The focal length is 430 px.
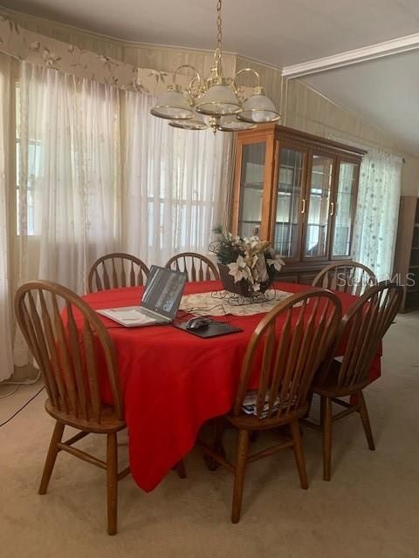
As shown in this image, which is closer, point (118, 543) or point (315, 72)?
point (118, 543)

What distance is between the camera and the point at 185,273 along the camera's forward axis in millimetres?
1942

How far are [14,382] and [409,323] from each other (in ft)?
14.5

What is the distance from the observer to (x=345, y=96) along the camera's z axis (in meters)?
4.32

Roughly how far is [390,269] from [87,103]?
14.9 feet

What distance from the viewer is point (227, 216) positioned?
373 cm

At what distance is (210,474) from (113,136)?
2300 mm

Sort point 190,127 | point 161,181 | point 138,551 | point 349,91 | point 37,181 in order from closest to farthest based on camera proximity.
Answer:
point 138,551 < point 190,127 < point 37,181 < point 161,181 < point 349,91

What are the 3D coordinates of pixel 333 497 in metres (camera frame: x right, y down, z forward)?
(0.54, 0.96, 1.90)

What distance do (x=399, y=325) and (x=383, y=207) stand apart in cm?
153

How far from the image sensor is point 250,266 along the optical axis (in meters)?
2.20

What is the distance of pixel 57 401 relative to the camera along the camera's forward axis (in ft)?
5.50

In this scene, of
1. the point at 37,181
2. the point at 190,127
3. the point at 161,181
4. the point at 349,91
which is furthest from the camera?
the point at 349,91

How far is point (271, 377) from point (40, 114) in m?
2.20

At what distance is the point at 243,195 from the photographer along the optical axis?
147 inches

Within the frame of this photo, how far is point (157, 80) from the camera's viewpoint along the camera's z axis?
3127mm

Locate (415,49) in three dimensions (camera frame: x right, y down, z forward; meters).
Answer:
(1.43, -1.60, 3.02)

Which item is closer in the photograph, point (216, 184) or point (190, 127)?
point (190, 127)

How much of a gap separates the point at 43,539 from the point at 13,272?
67.8 inches

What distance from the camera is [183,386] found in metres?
1.57

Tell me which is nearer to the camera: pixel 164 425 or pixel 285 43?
pixel 164 425

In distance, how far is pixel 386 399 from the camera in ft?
9.73

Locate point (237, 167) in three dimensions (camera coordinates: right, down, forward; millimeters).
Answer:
(241, -944, 3676)
